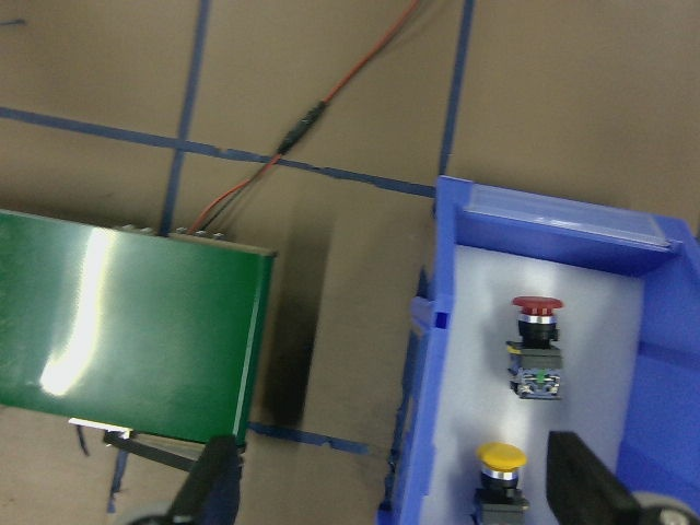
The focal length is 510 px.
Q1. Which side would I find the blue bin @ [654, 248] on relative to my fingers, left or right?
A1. right

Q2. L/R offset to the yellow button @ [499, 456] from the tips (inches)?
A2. right: 4.0 inches

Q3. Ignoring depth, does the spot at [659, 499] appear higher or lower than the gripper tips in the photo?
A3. lower

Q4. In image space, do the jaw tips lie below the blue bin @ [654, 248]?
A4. yes

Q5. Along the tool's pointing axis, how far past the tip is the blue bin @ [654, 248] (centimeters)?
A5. 23.7 centimeters

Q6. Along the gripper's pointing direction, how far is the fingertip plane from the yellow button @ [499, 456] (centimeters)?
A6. 22.5 centimeters

